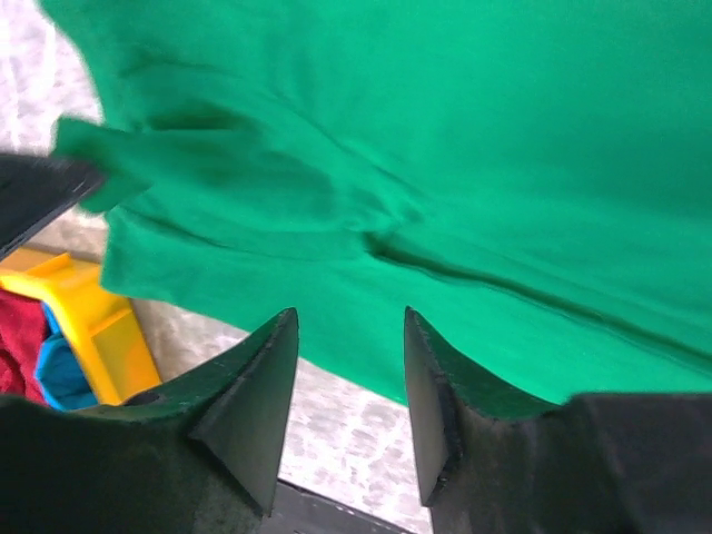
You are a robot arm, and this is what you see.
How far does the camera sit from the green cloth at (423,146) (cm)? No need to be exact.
20

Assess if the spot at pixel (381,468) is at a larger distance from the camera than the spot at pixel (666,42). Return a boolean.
True

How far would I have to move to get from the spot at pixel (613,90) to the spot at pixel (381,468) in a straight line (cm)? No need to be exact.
30

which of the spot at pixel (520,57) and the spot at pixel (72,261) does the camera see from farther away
spot at pixel (72,261)

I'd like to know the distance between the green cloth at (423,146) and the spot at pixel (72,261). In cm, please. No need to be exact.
34

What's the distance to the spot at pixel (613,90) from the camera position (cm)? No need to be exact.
16

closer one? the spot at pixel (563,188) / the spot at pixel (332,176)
spot at pixel (563,188)

